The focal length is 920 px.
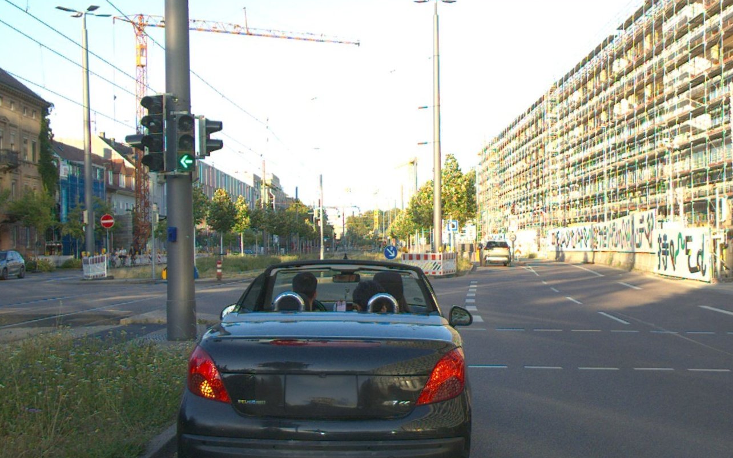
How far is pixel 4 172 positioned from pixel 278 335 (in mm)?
81057

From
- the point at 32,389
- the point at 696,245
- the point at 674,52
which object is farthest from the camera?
the point at 674,52

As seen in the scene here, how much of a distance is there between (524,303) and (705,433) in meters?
16.4

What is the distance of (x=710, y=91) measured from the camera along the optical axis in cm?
6888

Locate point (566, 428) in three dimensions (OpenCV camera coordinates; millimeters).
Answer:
(1666, 1588, 7595)

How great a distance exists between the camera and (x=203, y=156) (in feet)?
46.3

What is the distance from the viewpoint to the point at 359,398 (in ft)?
15.9

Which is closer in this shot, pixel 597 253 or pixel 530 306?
pixel 530 306

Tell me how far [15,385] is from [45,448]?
1348 millimetres

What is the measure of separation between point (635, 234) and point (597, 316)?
32.0 metres

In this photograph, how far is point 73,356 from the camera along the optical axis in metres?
8.51

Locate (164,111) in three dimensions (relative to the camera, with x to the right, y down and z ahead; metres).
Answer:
(-2.94, -1.64, 13.66)

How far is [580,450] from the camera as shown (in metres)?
6.80

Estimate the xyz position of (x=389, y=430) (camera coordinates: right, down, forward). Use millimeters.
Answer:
(120, 1013, 4860)

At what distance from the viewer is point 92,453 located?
6.05 meters

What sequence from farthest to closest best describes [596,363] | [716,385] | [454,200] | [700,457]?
[454,200] → [596,363] → [716,385] → [700,457]

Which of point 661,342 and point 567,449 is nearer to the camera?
point 567,449

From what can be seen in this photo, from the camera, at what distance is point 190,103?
1420 centimetres

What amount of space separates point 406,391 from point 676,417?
414cm

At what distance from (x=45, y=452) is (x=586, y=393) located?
17.8 feet

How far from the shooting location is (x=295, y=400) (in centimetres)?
485

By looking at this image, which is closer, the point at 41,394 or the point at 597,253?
the point at 41,394

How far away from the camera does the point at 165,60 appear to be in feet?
46.0
